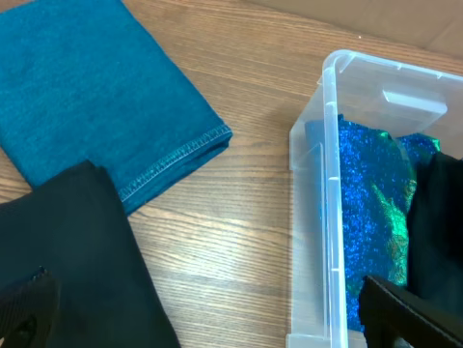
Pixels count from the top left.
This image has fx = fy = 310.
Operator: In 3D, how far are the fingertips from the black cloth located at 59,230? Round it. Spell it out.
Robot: twenty-three centimetres
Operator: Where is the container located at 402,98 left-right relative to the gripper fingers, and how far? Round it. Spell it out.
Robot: right twenty-four centimetres
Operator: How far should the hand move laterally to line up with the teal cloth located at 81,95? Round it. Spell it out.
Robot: left fifteen centimetres
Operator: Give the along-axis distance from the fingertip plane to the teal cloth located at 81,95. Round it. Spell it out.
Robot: twenty-nine centimetres
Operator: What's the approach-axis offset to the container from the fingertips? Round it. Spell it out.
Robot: thirty-two centimetres
